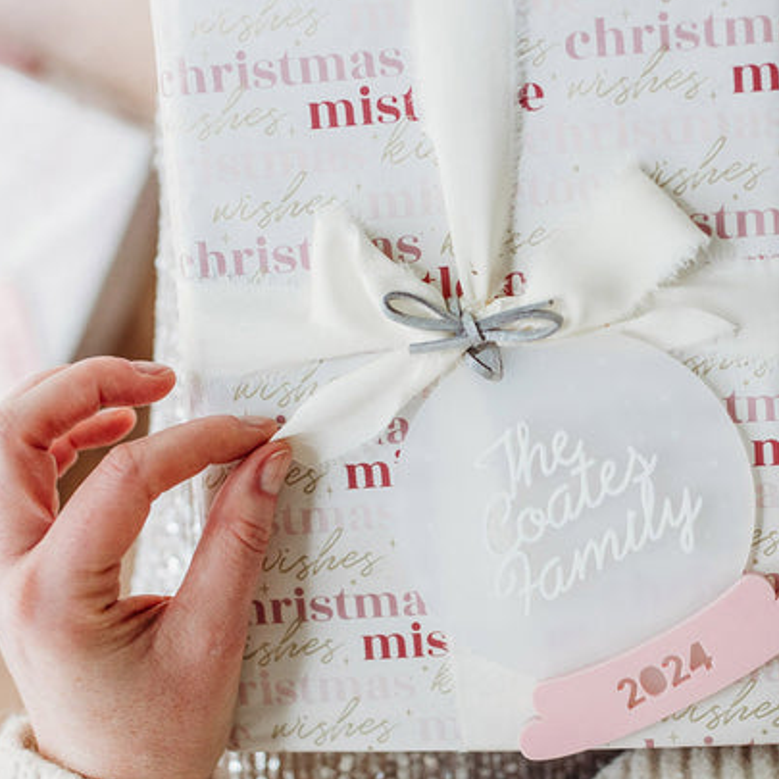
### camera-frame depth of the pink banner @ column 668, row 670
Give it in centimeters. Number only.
44.1

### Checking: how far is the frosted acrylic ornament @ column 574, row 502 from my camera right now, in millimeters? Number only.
434

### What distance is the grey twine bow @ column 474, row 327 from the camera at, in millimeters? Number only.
428

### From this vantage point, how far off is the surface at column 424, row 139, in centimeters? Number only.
43.1

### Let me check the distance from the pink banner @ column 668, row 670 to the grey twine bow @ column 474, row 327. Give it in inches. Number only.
4.1

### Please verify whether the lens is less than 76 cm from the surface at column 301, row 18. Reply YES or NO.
YES

